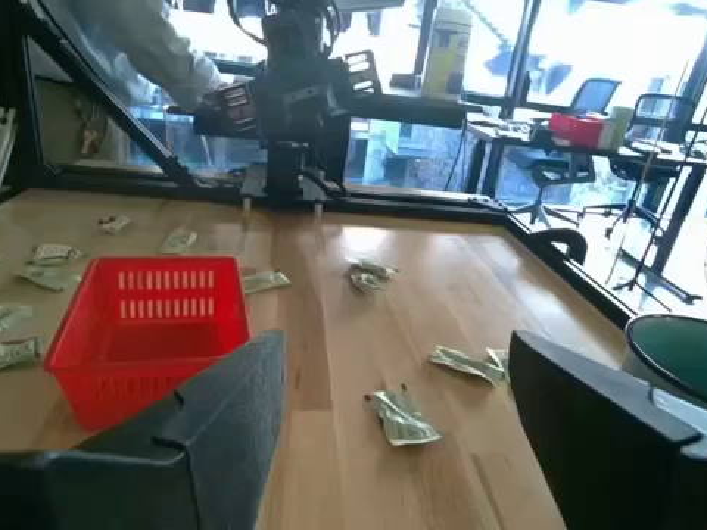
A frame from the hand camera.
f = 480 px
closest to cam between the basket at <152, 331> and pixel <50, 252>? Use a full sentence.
Measured from the camera, the closer of the basket at <152, 331> and pixel <50, 252> is the basket at <152, 331>.

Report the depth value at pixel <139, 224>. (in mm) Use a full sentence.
In camera coordinates, pixel <139, 224> has a depth of 594 mm.

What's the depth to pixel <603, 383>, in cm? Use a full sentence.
From where the picture was taken, pixel <603, 383> is about 7.8 cm away.

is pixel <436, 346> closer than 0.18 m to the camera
no

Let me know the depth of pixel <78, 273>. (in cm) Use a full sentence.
From the lens, pixel <78, 273> is about 46.1 cm away.

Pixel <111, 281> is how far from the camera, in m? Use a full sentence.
From where the picture was taken, pixel <111, 281> is about 0.385 m away.

